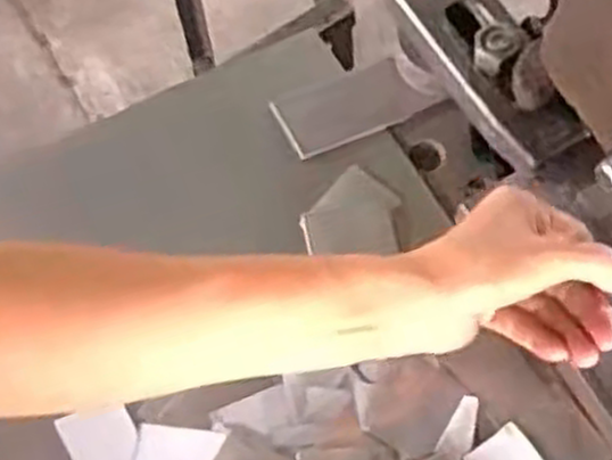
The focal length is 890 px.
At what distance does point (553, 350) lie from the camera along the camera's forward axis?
39.3 cm

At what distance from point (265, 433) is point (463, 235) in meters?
0.148

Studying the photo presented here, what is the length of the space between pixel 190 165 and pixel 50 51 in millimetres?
1106

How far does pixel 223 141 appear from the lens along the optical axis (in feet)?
1.748

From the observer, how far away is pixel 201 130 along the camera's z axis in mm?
535

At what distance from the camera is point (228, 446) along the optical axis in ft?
1.429

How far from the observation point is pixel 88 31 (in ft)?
5.156

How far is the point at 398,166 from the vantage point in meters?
0.512

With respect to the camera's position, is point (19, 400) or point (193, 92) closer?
point (19, 400)

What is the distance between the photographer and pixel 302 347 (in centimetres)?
35.8

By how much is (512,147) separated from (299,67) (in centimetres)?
13.7

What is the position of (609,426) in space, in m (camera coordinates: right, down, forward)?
(0.153, 0.099, 0.433)

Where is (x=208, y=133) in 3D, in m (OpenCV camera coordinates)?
(-0.055, -0.054, 0.533)

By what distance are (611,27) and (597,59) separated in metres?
0.014

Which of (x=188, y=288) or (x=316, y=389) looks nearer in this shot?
(x=188, y=288)

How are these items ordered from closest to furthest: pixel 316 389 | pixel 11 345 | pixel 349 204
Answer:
pixel 11 345 < pixel 316 389 < pixel 349 204

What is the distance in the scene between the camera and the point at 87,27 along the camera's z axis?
157.3 cm

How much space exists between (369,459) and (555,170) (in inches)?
7.30

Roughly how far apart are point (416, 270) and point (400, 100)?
203 millimetres

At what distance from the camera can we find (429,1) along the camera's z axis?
518 mm

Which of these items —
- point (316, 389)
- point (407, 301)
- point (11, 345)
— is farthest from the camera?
point (316, 389)

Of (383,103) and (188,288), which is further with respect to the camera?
(383,103)

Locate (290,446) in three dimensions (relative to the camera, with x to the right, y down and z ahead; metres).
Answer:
(-0.008, 0.108, 0.438)
